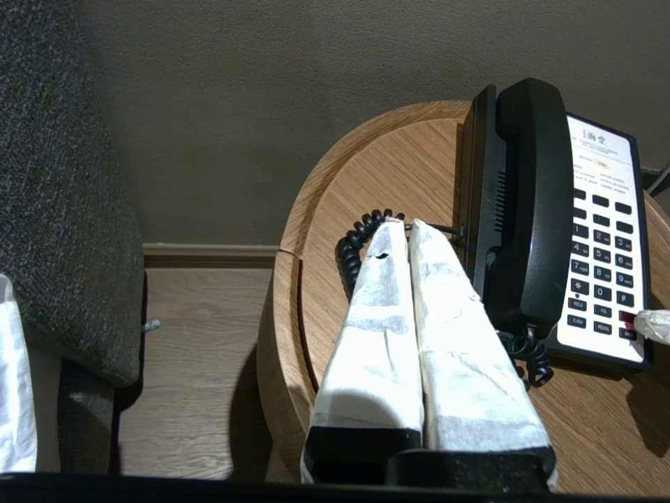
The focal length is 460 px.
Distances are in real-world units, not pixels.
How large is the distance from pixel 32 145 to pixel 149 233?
521 millimetres

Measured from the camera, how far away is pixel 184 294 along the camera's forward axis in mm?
913

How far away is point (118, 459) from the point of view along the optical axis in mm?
783

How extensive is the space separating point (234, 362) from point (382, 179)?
62.9cm

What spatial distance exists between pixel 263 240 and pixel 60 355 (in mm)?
469

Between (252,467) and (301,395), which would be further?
(252,467)

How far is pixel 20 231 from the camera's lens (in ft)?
0.902

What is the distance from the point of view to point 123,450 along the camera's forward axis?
0.788 meters

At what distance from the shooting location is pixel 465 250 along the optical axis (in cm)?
32.9

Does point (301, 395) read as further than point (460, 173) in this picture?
No

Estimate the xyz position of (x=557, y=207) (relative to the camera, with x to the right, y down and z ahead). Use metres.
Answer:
(0.148, -0.029, 0.293)

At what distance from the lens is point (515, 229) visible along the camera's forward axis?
29.9 cm

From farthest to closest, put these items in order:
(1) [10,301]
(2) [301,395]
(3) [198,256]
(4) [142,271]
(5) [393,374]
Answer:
1. (3) [198,256]
2. (4) [142,271]
3. (2) [301,395]
4. (1) [10,301]
5. (5) [393,374]

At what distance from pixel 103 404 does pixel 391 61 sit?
589mm

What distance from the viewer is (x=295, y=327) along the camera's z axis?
0.300 m

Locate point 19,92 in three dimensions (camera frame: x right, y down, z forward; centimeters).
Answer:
(-18.1, -9.2, 27.5)

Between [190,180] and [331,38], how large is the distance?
0.309 metres

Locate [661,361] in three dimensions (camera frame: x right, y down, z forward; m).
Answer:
(0.272, 0.092, 0.359)

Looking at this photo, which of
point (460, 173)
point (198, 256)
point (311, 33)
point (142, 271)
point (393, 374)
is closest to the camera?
point (393, 374)

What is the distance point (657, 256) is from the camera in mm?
412

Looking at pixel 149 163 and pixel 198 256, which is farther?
pixel 198 256

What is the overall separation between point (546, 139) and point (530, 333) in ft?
0.448

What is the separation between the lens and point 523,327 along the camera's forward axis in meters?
0.289
